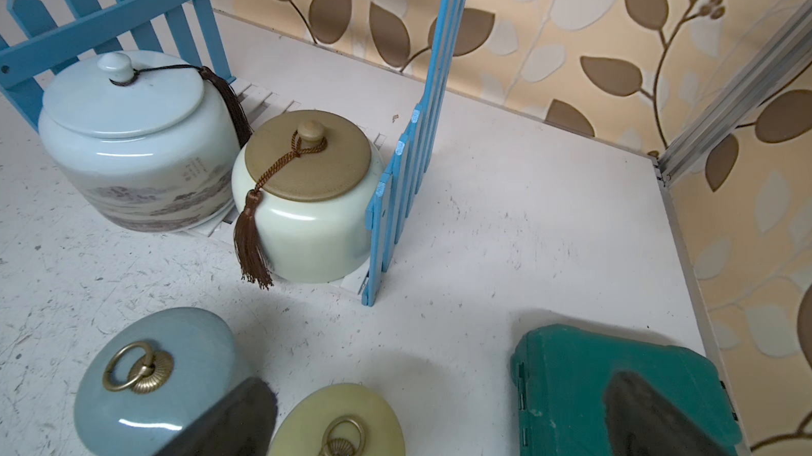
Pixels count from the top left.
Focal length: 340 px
### If this image had been mistakenly mirrored left-to-right, on which side of the pale blue jar at (x=128, y=424) would the brown tassel at (x=251, y=256) appear, left or right?
A: left B: right
A

### If the photo were rotated 90 degrees clockwise, would the brown tassel at (x=251, y=256) appear below or above the pale blue jar at (x=128, y=424)?
A: above B: below
B

### Which side of the teal tool case at (x=567, y=360) do I nudge, right or left, so it ends up closer to the middle of the image?
A: right B: left
A

### If the photo were flipped vertically, which side would the teal tool case at (x=567, y=360) be on, left or right?
A: left B: right
B

### In a depth visualization where nearer surfaces are drawn brighter, which would appear brighter, the brown tassel at (x=251, y=256) or the pale blue jar at (x=128, y=424)?
A: the pale blue jar B: the brown tassel
A

